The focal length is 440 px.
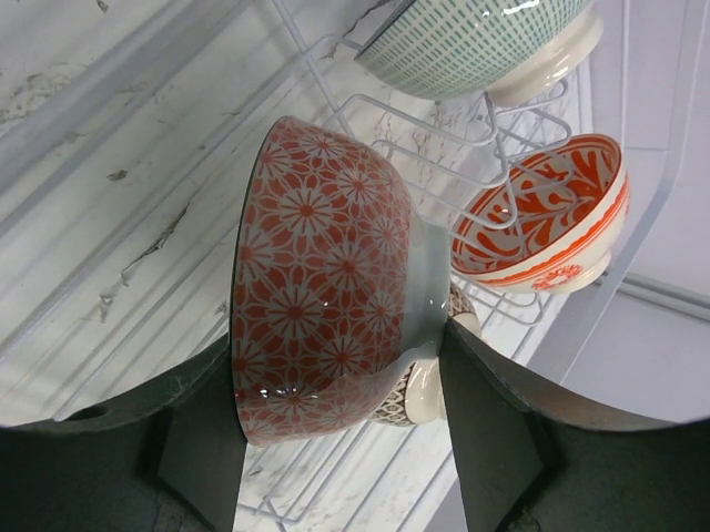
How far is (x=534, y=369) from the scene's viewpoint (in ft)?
2.145

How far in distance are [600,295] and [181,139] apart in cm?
29.4

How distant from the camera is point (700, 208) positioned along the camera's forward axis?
484mm

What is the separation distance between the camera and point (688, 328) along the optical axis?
1.933ft

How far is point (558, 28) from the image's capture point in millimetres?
143

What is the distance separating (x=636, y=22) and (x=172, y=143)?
41.3cm

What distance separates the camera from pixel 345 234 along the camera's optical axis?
11.1 cm

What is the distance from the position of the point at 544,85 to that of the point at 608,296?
0.206 metres

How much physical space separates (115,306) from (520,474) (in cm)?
17.6

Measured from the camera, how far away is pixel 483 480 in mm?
96

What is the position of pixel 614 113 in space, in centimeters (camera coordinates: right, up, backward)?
(27.9, 16.5, -46.0)

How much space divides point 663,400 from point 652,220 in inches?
13.89

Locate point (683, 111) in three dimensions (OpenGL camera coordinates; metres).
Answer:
(0.224, 0.106, -0.291)

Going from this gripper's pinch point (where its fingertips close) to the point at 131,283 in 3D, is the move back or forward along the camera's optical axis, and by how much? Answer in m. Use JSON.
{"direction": "forward", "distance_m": 0.041}

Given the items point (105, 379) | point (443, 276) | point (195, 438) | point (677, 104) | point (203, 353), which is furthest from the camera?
point (677, 104)

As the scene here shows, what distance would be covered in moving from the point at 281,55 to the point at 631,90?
0.392m

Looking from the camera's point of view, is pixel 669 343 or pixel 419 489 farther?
pixel 669 343

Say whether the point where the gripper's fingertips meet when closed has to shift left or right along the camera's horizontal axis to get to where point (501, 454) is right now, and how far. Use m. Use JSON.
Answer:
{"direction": "right", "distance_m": 0.031}

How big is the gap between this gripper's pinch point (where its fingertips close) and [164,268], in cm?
10.0

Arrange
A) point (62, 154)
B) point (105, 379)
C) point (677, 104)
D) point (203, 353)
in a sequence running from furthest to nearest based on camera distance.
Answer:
1. point (677, 104)
2. point (105, 379)
3. point (62, 154)
4. point (203, 353)

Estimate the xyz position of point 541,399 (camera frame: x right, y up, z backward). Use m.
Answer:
(0.035, -0.024, -0.079)

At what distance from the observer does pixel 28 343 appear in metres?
0.170

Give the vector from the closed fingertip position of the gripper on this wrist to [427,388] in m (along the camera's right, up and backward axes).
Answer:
(0.043, -0.047, -0.091)

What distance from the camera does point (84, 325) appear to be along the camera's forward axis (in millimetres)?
182

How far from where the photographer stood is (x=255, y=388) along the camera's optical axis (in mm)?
104

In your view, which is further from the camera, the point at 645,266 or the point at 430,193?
the point at 645,266

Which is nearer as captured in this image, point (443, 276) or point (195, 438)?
point (195, 438)
